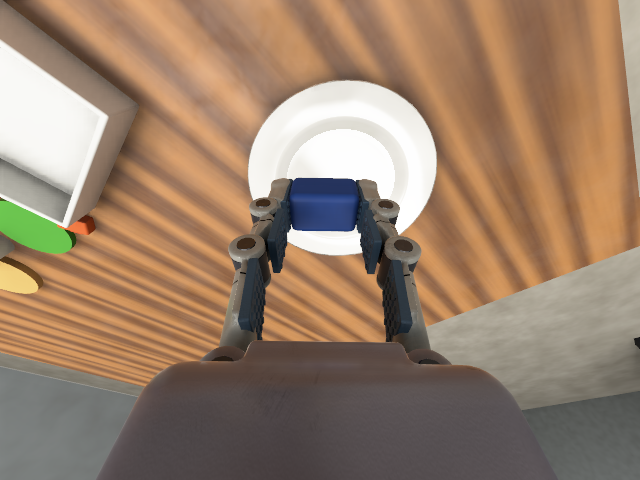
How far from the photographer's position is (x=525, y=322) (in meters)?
2.08

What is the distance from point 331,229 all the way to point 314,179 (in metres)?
0.03

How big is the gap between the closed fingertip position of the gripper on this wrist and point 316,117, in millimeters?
126

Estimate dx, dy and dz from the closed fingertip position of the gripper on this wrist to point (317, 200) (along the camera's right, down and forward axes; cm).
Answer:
(-0.4, -0.4, -1.1)

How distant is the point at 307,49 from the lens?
0.644 feet

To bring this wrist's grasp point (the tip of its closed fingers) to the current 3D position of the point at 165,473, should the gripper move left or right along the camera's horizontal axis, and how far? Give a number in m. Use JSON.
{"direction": "left", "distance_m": 0.026}

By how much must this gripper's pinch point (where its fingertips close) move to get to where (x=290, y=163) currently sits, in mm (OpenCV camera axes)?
(-35, -66, 117)

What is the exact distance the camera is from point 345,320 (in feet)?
1.57

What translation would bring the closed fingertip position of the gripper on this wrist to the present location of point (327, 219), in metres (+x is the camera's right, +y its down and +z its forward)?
(0.002, 0.006, -0.003)

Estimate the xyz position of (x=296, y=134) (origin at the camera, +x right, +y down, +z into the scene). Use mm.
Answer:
(-23, -104, 228)

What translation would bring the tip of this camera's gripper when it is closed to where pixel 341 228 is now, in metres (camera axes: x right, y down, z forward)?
(0.011, 0.011, 0.001)

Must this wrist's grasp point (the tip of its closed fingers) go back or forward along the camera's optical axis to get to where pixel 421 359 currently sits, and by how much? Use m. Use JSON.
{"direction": "back", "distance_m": 0.077}

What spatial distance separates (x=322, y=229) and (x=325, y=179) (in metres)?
0.03

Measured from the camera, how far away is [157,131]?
241mm

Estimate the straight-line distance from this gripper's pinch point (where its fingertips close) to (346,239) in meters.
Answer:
0.18

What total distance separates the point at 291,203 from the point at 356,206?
0.04 meters

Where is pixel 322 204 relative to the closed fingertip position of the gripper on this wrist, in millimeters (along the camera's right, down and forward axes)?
(-1, -2, -10)

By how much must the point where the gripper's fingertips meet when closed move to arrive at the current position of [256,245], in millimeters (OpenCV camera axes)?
(-29, 21, -43)

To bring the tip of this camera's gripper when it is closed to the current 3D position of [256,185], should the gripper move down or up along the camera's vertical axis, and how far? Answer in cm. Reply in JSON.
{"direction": "up", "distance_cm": 4.4}

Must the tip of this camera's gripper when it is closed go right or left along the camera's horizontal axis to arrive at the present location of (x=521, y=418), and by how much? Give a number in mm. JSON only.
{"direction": "right", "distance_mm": 34}
